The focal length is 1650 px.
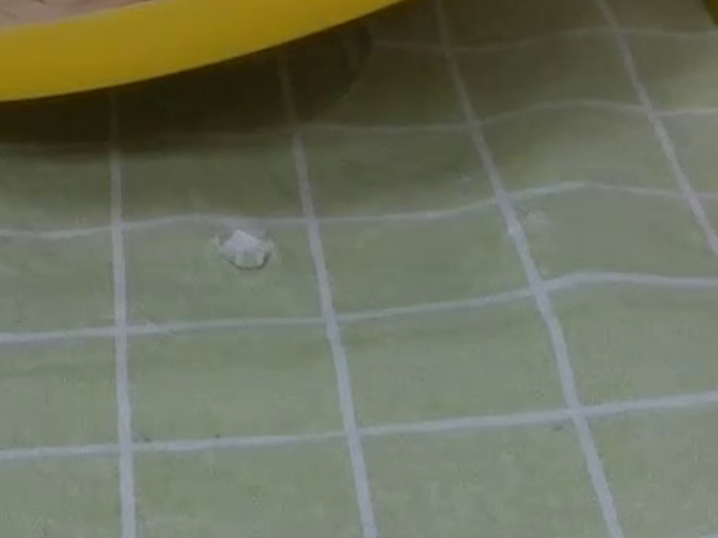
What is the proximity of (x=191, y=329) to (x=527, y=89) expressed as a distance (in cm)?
13.6

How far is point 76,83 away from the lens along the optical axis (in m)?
0.37

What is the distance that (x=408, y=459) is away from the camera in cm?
33.6

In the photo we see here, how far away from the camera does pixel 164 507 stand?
0.32m

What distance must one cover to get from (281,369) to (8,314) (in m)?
0.06

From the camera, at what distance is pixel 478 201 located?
412 millimetres

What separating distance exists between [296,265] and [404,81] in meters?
0.09

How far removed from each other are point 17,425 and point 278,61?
6.38 inches

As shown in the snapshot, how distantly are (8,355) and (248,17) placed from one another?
89 millimetres

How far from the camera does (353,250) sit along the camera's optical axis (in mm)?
394

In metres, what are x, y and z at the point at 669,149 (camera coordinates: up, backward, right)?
(0.030, -0.436, 0.079)

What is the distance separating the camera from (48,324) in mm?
364

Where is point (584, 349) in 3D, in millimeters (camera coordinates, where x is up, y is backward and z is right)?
(-18, -366, 49)

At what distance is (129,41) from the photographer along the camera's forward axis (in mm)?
364

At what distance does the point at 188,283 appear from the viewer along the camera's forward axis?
380 millimetres

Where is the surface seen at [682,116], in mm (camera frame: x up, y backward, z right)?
(40, -450, 85)

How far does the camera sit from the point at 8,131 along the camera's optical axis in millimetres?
428

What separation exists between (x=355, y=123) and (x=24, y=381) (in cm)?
13.0
